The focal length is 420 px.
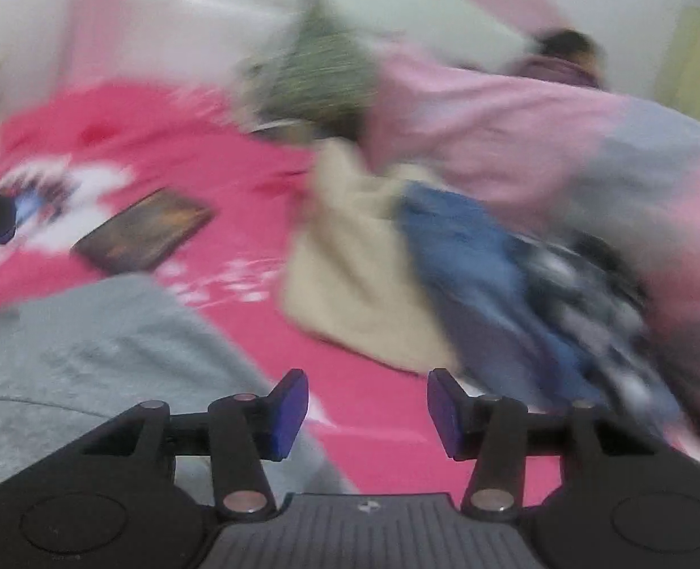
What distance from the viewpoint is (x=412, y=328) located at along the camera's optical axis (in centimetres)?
36.0

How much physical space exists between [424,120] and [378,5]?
0.489m

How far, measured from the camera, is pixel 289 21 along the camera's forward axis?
2.433 feet

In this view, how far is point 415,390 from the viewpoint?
0.338m

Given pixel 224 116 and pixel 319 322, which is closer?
pixel 319 322

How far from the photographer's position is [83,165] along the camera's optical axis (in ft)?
1.350

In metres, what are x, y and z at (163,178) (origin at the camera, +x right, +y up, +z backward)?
(-0.222, 0.123, -0.456)

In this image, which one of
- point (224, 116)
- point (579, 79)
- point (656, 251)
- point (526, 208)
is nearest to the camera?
point (656, 251)

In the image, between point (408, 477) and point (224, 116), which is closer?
point (408, 477)

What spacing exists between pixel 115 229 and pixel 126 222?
0.055ft

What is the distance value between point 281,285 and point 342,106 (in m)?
0.395

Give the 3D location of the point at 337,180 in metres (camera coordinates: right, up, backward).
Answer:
(-0.013, 0.108, -0.433)

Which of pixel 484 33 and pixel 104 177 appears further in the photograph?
pixel 484 33

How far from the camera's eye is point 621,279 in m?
0.433

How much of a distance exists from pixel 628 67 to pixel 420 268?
1777 mm

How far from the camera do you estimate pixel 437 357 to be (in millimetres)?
355

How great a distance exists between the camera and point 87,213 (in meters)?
0.352

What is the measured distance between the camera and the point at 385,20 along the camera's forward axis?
0.826 metres

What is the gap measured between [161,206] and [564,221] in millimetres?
477

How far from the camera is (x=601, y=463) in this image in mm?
61

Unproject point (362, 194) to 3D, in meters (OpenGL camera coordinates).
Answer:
(0.013, 0.095, -0.439)

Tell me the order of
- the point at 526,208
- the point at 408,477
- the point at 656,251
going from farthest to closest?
the point at 526,208, the point at 656,251, the point at 408,477

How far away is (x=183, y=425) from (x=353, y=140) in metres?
0.653
